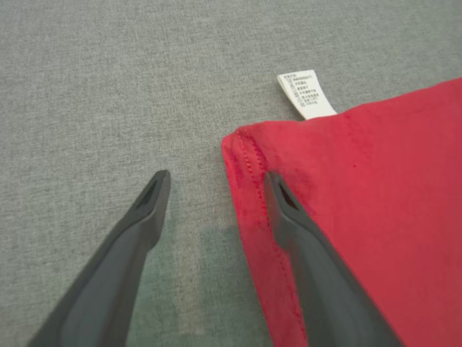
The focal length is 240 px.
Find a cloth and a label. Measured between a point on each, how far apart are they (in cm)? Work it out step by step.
Cloth: at (397, 169), depth ≈ 12.1 cm
Label: at (299, 82), depth ≈ 13.4 cm
Offset in the image plane ≈ 6.9 cm
Depth offset = 13.4 - 12.1 = 1.3 cm
Total distance = √(offset in the image plane² + depth offset²) = √(6.9² + 1.3²) = 7.0 cm
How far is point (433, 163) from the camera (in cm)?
12.3
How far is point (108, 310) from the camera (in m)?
0.057
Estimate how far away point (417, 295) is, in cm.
10.2
